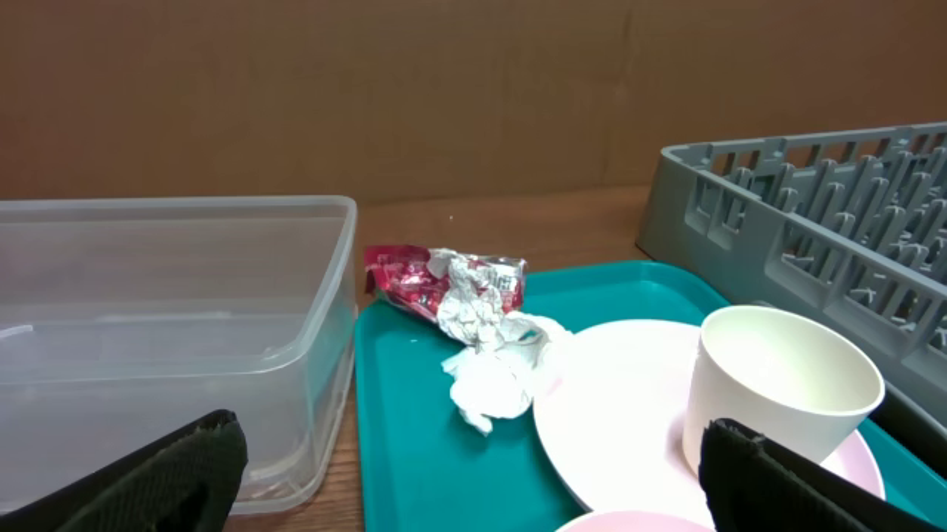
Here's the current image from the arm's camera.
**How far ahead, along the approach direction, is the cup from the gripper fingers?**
about 136 millimetres

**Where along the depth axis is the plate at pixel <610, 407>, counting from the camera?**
about 314 millimetres

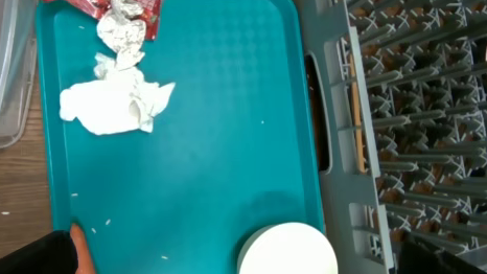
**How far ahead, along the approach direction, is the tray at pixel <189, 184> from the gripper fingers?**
about 255 millimetres

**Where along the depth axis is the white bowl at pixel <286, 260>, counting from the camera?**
about 373 millimetres

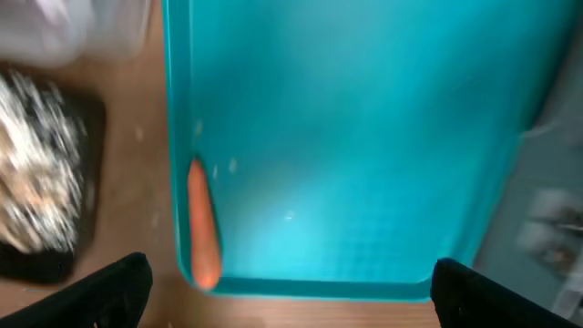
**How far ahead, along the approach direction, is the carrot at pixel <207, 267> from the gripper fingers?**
about 139 millimetres

